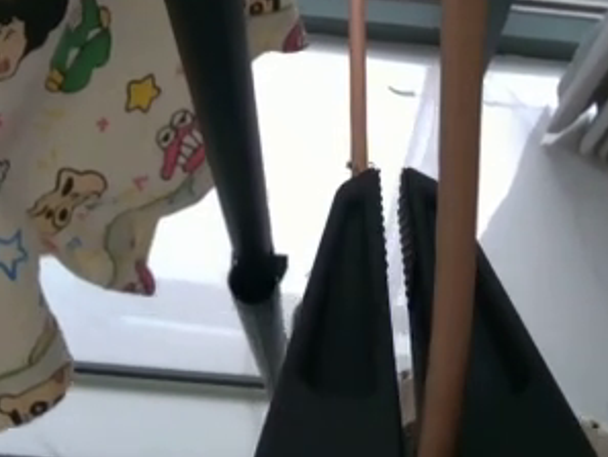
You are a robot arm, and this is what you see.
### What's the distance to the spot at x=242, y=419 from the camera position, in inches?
44.0 inches

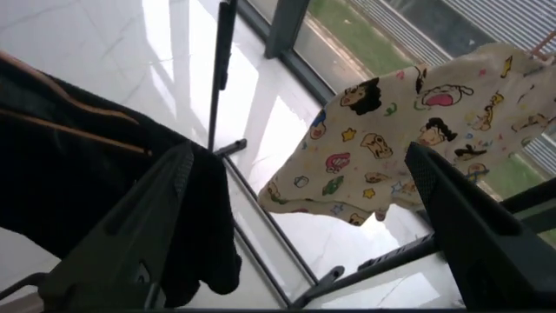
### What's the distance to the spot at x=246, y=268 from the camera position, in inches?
45.0 inches

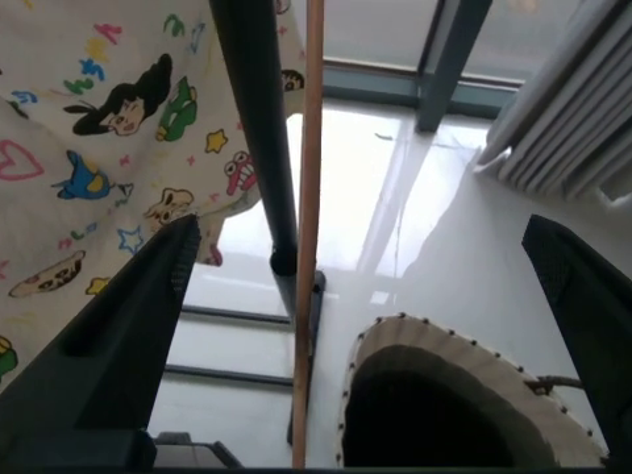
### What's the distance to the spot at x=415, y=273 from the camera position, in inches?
47.5 inches

